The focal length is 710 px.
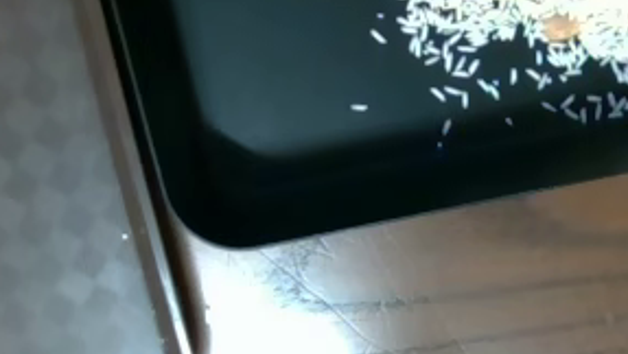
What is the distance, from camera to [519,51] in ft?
0.864

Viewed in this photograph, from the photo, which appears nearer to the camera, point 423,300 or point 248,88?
point 248,88

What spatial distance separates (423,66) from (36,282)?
17.7 centimetres

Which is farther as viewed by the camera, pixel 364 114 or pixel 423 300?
pixel 423 300

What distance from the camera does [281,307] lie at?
295mm

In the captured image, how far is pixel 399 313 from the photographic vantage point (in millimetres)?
295

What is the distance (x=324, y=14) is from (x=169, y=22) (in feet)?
0.188

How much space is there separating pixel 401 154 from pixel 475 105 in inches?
1.34

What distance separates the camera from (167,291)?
28.7 centimetres

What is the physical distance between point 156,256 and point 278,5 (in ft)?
0.357

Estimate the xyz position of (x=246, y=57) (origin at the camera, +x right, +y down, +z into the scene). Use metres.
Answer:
(-0.025, -0.045, 0.269)

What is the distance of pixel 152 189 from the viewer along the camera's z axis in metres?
0.280

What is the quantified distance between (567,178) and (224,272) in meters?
0.139

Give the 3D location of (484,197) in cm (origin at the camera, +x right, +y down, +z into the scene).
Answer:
(6.1, 0.7, 25.1)

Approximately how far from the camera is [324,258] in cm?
29.0

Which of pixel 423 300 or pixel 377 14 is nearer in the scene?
pixel 377 14

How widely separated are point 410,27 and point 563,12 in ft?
0.188

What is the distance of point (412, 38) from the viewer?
0.264m

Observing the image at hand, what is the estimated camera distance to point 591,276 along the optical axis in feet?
0.947

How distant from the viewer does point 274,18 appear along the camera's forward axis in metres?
0.265

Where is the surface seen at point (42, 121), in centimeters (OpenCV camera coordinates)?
(-10.3, -2.1, 27.7)
